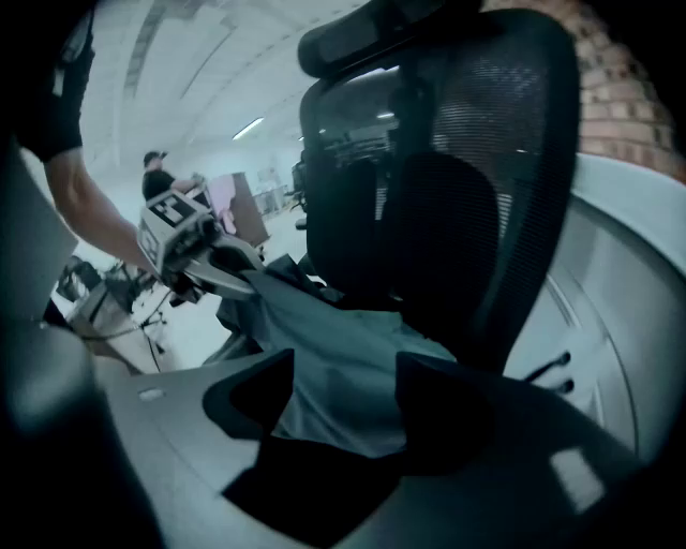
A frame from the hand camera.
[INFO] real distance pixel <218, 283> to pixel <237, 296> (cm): 2.8
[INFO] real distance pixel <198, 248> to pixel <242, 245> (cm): 6.8
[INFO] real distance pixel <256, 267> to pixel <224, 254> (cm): 5.5
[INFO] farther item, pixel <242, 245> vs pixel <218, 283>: pixel <242, 245>
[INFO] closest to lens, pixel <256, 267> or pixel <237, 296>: pixel <237, 296>
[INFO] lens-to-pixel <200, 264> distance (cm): 16.2
